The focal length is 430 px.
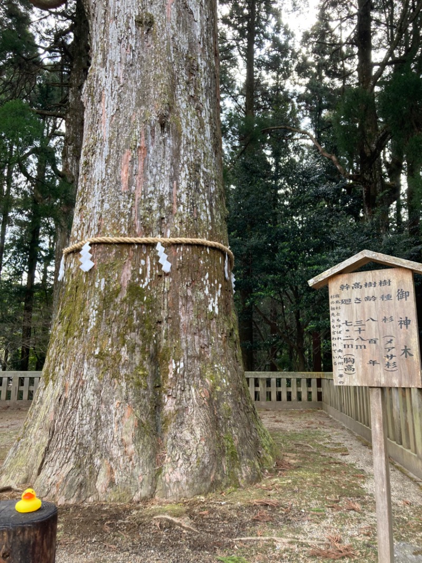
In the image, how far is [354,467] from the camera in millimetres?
3623

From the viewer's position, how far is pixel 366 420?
519 cm

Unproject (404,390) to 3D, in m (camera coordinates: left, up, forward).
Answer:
(-1.78, -1.00, 3.93)

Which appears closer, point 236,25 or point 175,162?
point 175,162

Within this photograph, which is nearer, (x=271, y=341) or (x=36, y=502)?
(x=36, y=502)

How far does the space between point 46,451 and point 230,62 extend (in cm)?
1557

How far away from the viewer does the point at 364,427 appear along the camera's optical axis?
5.15m

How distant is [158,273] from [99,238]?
50 cm

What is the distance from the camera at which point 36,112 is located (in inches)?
343

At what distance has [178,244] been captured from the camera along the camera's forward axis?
126 inches

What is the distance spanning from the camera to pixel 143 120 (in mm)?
3385

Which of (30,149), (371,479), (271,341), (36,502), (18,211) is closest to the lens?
(36,502)

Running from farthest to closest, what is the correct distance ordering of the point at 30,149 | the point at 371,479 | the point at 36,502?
the point at 30,149 > the point at 371,479 > the point at 36,502

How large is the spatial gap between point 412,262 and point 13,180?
339 inches

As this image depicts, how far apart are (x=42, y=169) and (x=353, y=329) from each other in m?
8.39

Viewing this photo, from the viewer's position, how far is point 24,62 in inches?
380

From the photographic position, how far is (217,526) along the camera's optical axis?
2.25m

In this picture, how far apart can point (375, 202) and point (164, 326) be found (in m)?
8.87

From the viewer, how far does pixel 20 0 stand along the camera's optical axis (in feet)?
30.0

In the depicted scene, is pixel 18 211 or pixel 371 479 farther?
pixel 18 211

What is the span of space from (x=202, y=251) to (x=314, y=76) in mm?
14189

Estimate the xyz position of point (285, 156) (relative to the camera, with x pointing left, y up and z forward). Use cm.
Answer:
(-228, 381, 1302)

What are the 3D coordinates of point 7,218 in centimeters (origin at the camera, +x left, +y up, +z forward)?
(543, 167, 1141)
